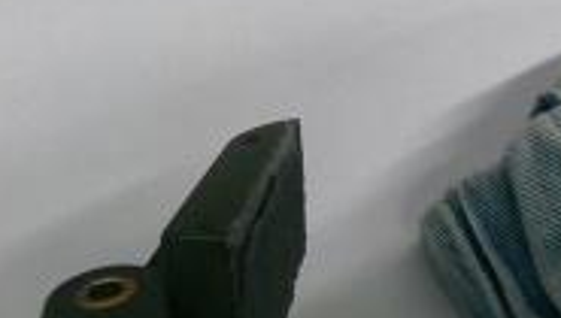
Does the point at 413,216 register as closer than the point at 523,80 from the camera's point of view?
Yes

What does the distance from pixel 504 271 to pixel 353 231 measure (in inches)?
1.45

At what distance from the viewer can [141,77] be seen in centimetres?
17.0

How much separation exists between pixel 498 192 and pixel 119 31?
0.103 meters

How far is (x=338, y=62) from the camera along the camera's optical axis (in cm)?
17.6

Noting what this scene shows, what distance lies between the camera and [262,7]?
7.22 inches

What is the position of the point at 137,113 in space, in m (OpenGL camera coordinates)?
(-0.033, 0.011, -0.166)

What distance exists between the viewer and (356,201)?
0.157 metres

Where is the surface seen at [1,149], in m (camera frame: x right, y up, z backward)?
(-0.060, 0.002, -0.159)

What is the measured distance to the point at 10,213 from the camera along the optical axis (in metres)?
0.152

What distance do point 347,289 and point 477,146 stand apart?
5.2 cm

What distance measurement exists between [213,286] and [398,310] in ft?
0.269

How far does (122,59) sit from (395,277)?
8.6 centimetres

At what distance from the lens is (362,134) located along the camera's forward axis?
0.543 ft

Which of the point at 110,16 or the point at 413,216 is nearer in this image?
the point at 413,216

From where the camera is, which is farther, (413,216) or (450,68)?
(450,68)

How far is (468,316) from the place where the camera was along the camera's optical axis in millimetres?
135

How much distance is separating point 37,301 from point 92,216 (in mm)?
20

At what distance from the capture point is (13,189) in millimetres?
155

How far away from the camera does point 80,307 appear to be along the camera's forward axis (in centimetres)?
7.0

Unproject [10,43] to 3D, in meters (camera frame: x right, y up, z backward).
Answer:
(-0.064, 0.028, -0.173)
